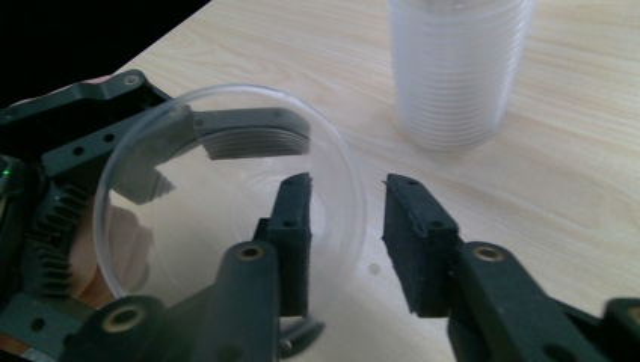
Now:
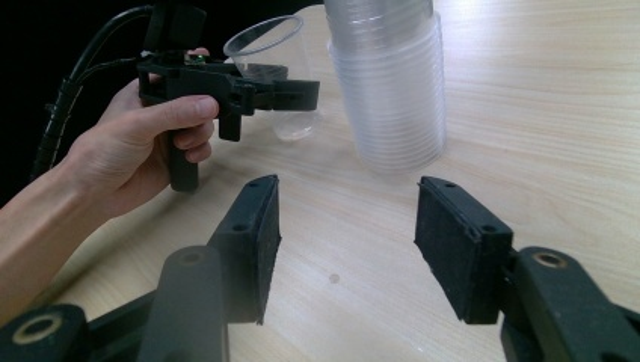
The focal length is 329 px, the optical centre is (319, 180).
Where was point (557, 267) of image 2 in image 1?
on the gripper
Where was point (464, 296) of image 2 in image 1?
on the gripper
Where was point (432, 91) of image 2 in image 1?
[507, 61]
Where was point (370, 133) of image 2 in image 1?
[422, 105]
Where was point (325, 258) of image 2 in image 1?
[363, 245]
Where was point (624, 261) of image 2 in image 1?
out of view
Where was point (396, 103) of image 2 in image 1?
[463, 75]
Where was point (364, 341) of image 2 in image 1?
[408, 343]
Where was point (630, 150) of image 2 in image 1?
out of view
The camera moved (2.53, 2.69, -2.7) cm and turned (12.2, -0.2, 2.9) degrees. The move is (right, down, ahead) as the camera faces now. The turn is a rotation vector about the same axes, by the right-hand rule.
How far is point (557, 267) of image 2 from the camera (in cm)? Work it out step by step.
Same point in image 1: it moves with the camera, so can't triangulate
Depth: about 6.3 cm
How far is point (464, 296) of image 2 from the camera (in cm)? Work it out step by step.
Same point in image 1: it moves with the camera, so can't triangulate
Depth: about 7.6 cm
